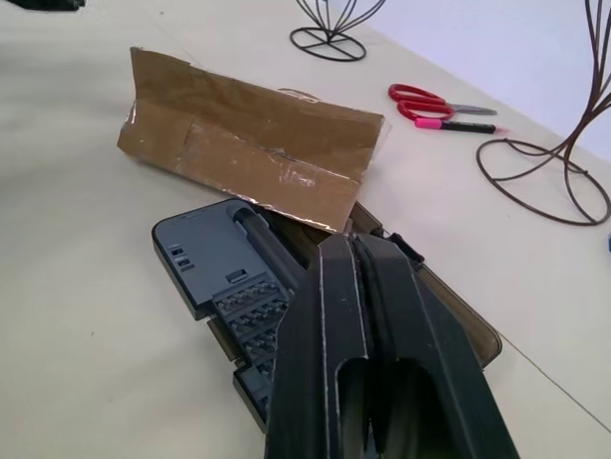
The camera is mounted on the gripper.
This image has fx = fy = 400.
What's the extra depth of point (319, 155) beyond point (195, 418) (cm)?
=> 11.6 centimetres
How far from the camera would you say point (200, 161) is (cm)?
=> 33.5 centimetres
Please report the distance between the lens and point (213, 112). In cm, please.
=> 32.7 centimetres
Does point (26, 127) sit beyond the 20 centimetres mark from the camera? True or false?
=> true
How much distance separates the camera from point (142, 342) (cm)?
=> 23.4 centimetres
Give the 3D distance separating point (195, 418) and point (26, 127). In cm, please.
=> 31.3 centimetres
